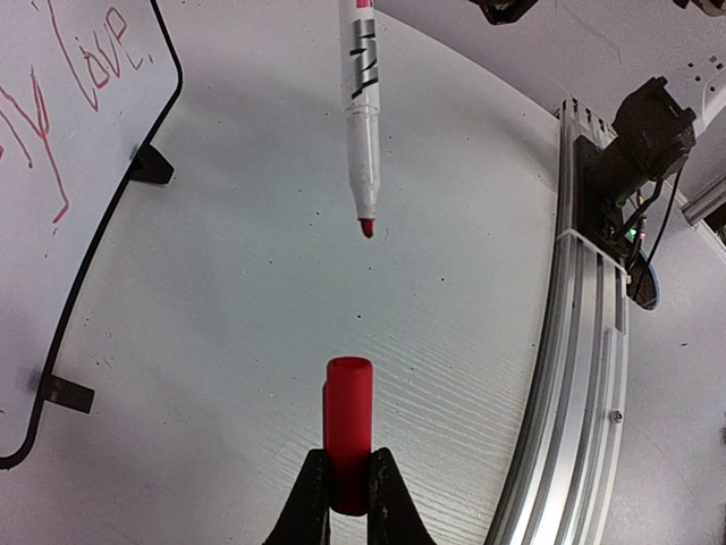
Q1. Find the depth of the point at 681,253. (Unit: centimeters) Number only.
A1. 42.5

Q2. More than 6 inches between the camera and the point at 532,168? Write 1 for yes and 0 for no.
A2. 1

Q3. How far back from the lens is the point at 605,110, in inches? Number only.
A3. 19.0

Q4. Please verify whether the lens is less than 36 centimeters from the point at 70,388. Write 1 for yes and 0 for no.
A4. 1

